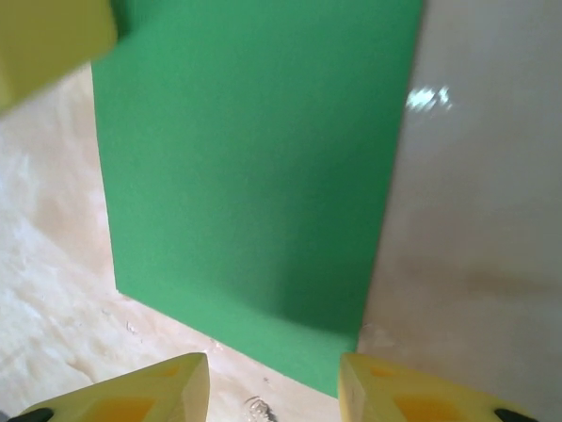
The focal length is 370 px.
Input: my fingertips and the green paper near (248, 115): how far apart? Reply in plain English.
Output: The gap is 64 mm.
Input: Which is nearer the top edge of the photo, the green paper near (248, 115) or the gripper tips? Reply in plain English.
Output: The green paper near (248, 115) is nearer the top of the photo than the gripper tips.
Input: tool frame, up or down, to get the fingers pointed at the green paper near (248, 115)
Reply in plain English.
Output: Shift up.
